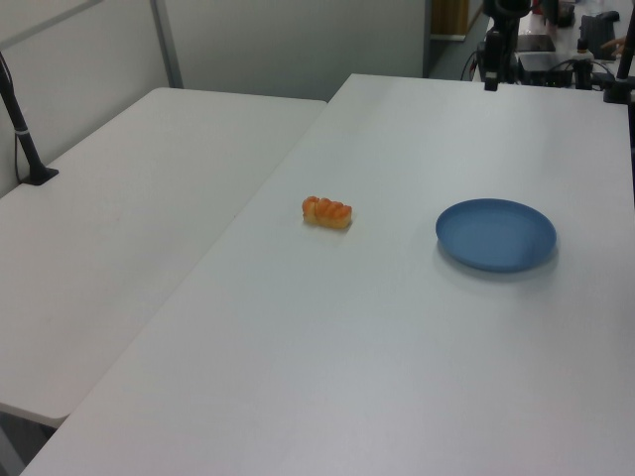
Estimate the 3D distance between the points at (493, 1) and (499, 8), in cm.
1.5
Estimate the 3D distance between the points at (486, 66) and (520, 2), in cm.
10.6
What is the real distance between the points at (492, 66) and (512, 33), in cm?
6.8
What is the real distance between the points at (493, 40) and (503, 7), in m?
0.052
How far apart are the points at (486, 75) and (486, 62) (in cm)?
3.0
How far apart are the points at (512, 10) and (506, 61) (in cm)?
13.7
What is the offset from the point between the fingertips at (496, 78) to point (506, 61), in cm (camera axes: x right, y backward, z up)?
2.3, -1.9, 3.5
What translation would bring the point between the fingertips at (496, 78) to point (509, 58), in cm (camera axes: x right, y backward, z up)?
2.7, -1.3, 4.0
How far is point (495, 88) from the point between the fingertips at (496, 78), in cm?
5.1
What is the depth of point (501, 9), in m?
0.949
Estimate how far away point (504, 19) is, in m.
0.956
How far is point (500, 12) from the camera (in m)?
0.952
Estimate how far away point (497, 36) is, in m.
0.946
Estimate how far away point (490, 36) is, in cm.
95.0
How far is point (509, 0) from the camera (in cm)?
93.8
